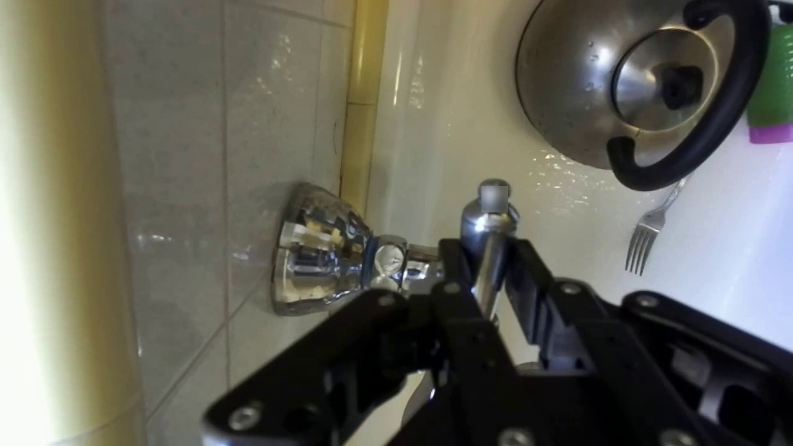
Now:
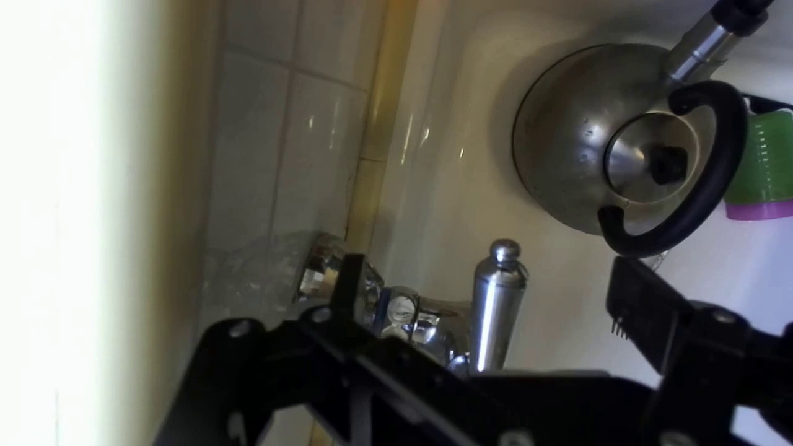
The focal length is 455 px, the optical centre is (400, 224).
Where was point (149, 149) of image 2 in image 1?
[16, 92]
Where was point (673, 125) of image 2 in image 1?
[688, 41]
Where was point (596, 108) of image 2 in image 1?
[604, 29]
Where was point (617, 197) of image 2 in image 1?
[627, 127]
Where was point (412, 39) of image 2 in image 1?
out of view
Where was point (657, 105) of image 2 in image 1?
[670, 20]
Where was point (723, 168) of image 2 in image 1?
[740, 85]
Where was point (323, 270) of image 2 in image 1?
[305, 222]
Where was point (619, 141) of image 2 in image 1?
[628, 64]
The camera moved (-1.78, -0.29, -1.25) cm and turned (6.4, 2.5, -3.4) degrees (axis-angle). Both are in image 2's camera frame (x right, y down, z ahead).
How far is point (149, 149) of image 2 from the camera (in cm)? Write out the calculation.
In image 1: (16, 92)
Lens distortion: small
With the camera's turn undone = (16, 92) rotated by (-6.4, -2.5, 3.4) degrees = (0, 119)
Shift in x = 0 - 149 = -149 px
Pixels from centre = 0 - 400 = -400 px
Depth = (focal length · move right - pixels from centre · move ahead) / shift = (455 · (-1.78) - (-400) · (-1.25)) / (-149) = (-809.9 - 500) / (-149) = -1309.9 / (-149) = 8.8 cm
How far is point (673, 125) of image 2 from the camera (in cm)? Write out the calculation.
In image 1: (688, 41)
Lens distortion: small
With the camera's turn undone = (688, 41) rotated by (-6.4, -2.5, 3.4) degrees = (660, 117)
Shift in x = 660 - 673 = -13 px
Pixels from centre = 660 - 400 = 260 px
Depth = (focal length · move right - pixels from centre · move ahead) / shift = (455 · (-1.78) - 260 · (-1.25)) / (-13) = (-809.9 - (-325)) / (-13) = -484.9 / (-13) = 37.3 cm
